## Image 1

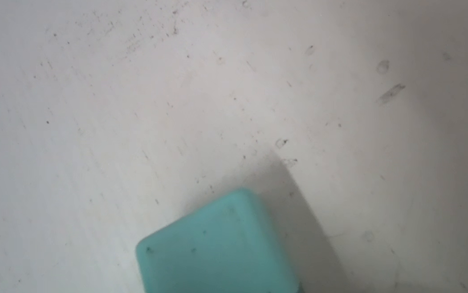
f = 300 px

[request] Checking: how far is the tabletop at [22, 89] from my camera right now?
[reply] Approximately 15.0 centimeters.
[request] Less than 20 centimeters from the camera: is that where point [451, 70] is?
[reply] Yes.
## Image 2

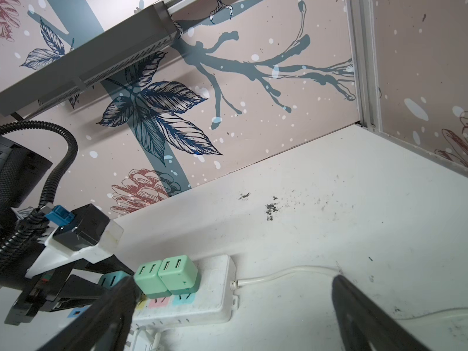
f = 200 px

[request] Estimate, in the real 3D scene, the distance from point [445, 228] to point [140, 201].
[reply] Approximately 74.2 centimeters.
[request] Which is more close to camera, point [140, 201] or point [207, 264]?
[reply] Point [207, 264].
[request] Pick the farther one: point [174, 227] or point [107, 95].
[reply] Point [107, 95].
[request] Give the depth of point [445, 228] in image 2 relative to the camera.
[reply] Approximately 24.1 centimeters.
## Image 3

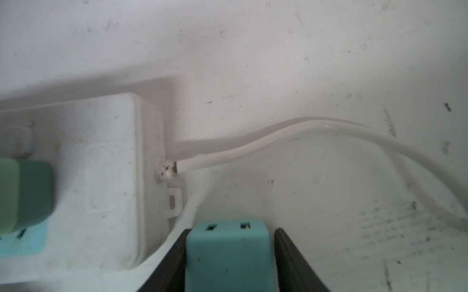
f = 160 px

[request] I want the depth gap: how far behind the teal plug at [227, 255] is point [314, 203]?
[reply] Approximately 2.7 centimeters.
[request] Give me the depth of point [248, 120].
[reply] Approximately 10.8 centimeters.
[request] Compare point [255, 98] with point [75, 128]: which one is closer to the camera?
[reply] Point [75, 128].
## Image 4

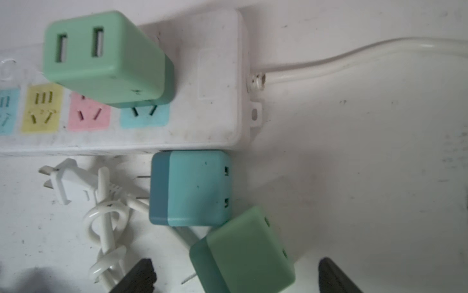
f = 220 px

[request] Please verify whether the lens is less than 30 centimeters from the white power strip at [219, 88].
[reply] Yes.
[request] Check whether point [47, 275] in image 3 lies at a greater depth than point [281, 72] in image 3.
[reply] No.
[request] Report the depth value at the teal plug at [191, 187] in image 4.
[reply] Approximately 12.4 centimeters.
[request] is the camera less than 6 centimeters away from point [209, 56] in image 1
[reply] No.
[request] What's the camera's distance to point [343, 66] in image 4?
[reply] Approximately 13.6 centimeters.
